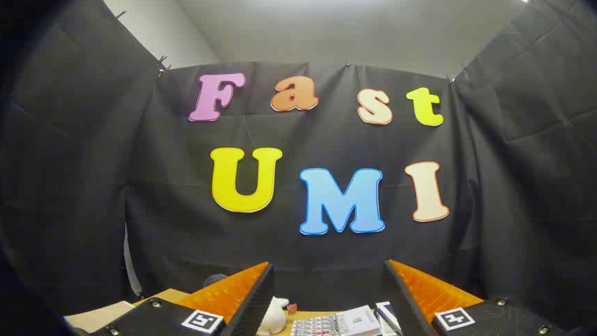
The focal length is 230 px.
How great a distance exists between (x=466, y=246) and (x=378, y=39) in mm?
2355

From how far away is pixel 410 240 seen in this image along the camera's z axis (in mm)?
835

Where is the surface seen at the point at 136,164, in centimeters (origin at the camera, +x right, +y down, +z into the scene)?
(-86.4, -2.9, 97.5)

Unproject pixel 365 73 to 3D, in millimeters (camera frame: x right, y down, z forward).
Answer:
(365, -623, 1148)

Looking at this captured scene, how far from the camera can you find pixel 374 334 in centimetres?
38.3

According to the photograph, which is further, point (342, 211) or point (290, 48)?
point (290, 48)

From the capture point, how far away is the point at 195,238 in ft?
2.94

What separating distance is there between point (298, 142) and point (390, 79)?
0.69m

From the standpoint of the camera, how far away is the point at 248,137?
3.452 ft

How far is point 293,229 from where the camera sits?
0.91 meters

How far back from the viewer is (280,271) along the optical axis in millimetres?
845

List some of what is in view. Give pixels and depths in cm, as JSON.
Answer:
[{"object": "booth wall", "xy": [523, 195], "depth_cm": 56.7}, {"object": "booklets", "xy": [334, 328], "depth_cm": 45.0}]

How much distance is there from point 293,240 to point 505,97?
4.016ft

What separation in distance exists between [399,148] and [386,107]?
0.871 ft

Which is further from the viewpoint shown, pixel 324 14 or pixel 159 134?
pixel 324 14

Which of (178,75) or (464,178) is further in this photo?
(178,75)

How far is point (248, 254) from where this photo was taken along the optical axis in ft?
2.88

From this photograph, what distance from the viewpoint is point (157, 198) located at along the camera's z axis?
943 millimetres
